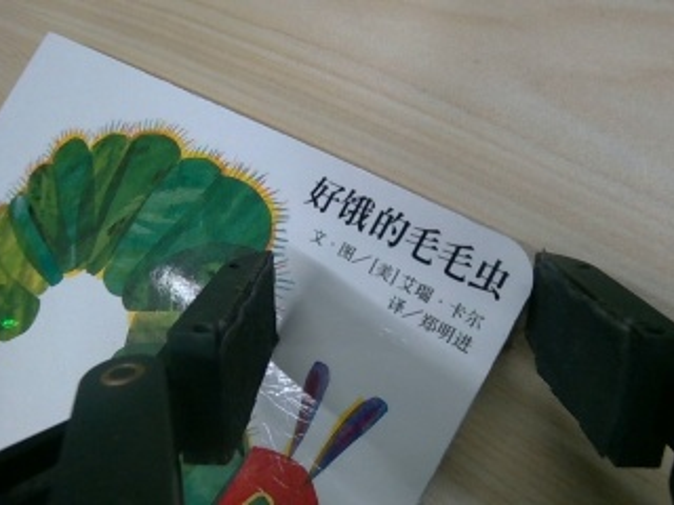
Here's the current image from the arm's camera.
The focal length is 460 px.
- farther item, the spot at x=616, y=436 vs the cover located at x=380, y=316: The cover located at x=380, y=316.
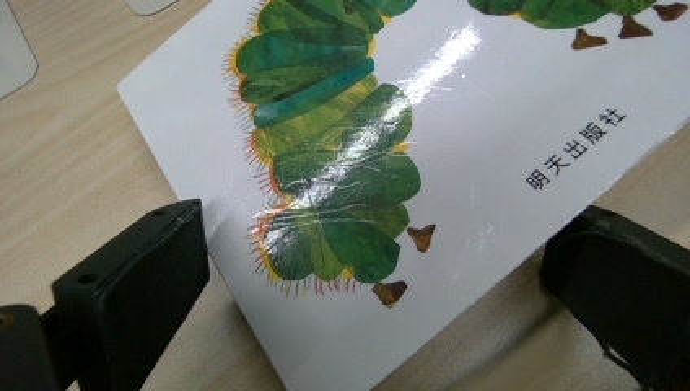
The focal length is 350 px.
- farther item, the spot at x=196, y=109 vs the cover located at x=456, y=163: The spot at x=196, y=109.
